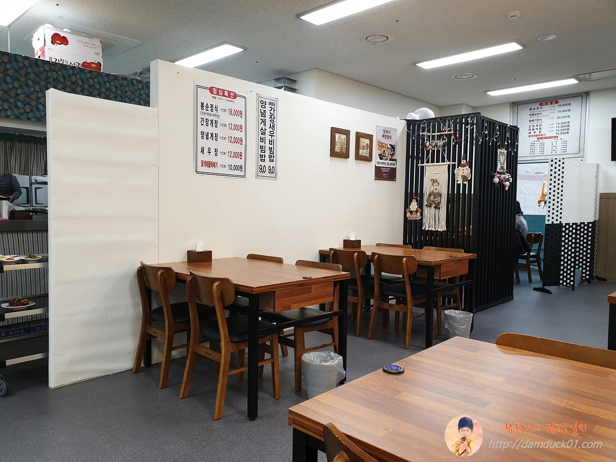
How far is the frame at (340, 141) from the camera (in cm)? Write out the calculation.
Edges: (340, 128), (339, 158)
Actual size ≈ 30.1 cm
Size in the image = √((340 − 339)² + (158 − 128)²) = 30 px
Focal length ≈ 460 px
Depth = focal length × actual size ÷ size in the image = 460 × 30.1 ÷ 30 = 461.5 cm
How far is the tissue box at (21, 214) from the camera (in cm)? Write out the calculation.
Edges: (9, 215), (30, 215)
Actual size ≈ 17.0 cm
Size in the image = 30 − 9 = 21 px
Depth = focal length × actual size ÷ size in the image = 460 × 17.0 ÷ 21 = 372.4 cm
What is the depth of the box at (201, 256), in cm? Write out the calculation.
Edges: (186, 256), (212, 256)
Actual size ≈ 19.0 cm
Size in the image = 212 − 186 = 26 px
Depth = focal length × actual size ÷ size in the image = 460 × 19.0 ÷ 26 = 336.2 cm
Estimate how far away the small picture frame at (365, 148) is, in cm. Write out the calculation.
Edges: (364, 133), (363, 160)
Actual size ≈ 30.0 cm
Size in the image = √((364 − 363)² + (160 − 133)²) = 27 px
Depth = focal length × actual size ÷ size in the image = 460 × 30.0 ÷ 27 = 511.1 cm
